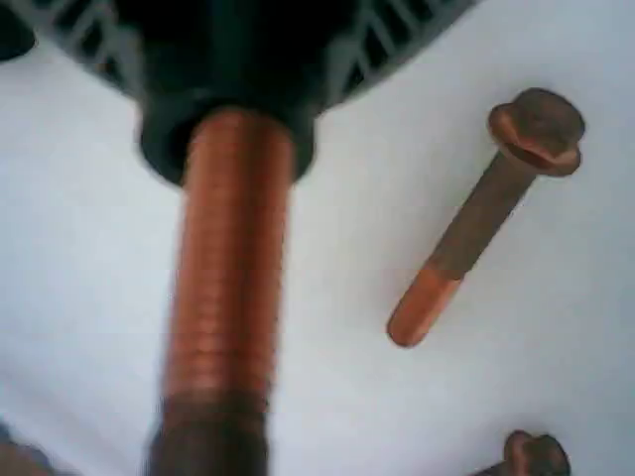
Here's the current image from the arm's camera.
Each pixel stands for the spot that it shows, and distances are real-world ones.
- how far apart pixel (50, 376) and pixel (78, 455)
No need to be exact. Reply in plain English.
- Somewhere around 0.04 m.
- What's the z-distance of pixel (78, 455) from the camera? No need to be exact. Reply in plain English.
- The depth is 0.19 m.
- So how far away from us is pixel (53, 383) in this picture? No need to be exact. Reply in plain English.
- It's about 0.20 m away.
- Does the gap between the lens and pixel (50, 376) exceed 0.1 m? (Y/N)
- Y.
